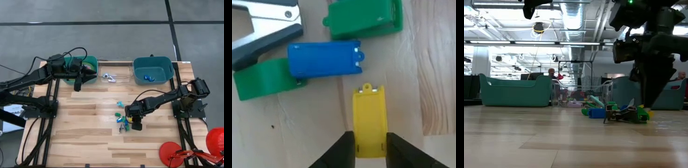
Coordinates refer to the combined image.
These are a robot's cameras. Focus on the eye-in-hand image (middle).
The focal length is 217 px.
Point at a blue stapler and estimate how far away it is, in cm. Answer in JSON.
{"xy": [325, 59], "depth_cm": 10.9}
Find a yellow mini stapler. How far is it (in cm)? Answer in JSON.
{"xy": [368, 116], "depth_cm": 11.1}
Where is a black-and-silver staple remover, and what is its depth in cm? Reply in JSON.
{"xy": [273, 26], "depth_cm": 11.7}
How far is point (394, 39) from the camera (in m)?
0.12
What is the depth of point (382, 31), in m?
0.11
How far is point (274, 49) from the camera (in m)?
0.13
